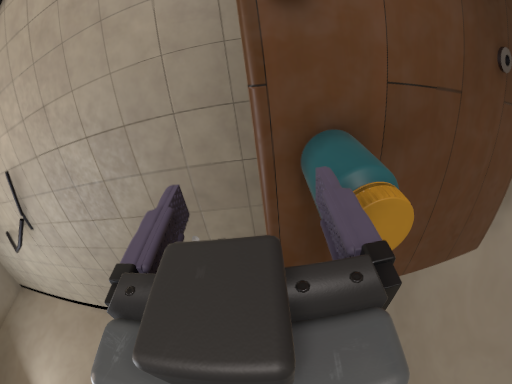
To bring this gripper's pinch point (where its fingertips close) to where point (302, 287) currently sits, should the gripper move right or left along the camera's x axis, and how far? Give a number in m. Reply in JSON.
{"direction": "right", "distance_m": 0.020}

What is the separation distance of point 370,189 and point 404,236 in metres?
0.06

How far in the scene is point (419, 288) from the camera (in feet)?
3.06

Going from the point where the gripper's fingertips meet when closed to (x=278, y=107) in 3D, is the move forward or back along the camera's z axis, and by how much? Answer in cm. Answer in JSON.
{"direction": "forward", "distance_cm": 6.8}

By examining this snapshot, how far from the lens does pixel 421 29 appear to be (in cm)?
16.4

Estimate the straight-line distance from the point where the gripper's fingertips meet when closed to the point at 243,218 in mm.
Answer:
1225

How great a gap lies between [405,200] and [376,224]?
27 millimetres

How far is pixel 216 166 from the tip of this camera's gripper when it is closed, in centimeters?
104.6

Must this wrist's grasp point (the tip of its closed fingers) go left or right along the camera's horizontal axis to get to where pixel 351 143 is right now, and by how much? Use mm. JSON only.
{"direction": "right", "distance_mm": 96}

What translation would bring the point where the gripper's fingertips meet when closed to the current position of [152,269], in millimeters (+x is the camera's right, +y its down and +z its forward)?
(-46, 38, -58)

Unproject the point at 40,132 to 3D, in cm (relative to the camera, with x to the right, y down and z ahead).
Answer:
(-144.2, -39.8, 97.7)

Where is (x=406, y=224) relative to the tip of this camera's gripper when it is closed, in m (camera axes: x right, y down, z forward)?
(0.121, 0.025, -0.012)

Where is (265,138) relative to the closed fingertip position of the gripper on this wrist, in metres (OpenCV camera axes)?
(0.016, -0.060, 0.087)

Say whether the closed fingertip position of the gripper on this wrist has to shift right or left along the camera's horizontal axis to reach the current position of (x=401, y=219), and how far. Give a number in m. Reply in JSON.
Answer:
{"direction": "right", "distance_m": 0.113}

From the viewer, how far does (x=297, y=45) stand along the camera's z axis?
0.19 m

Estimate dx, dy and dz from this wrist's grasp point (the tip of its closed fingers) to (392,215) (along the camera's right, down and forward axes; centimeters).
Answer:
(10.3, 1.6, -1.8)

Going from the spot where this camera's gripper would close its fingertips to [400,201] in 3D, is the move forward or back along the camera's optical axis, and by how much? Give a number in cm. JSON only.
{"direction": "back", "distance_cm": 2.5}

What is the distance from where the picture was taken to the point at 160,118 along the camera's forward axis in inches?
40.08

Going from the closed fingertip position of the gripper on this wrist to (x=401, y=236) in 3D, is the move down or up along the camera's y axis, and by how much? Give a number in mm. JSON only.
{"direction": "down", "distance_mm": 35}

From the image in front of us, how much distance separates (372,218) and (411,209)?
0.112 ft
